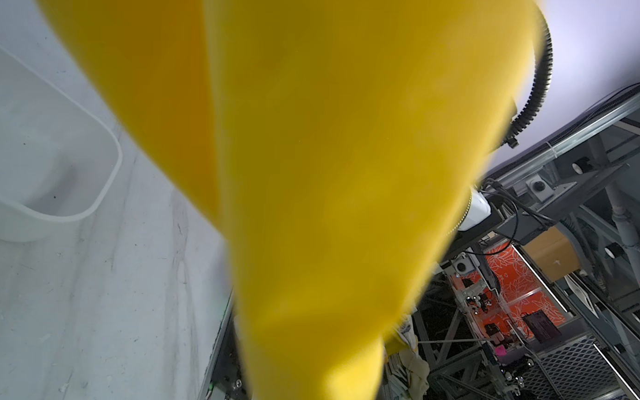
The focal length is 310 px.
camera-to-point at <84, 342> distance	34.8 centimetres.
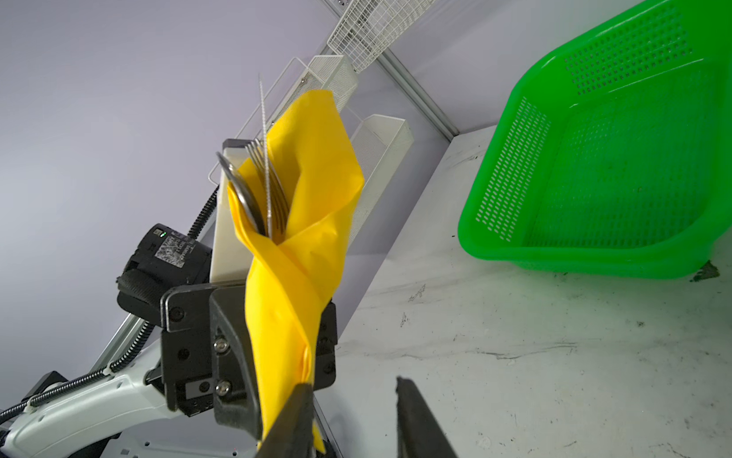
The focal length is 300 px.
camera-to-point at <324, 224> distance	11.0 centimetres.
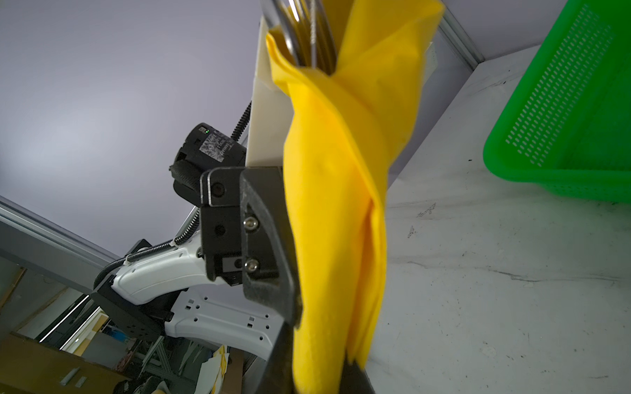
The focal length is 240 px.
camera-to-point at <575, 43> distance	36.0 centimetres.
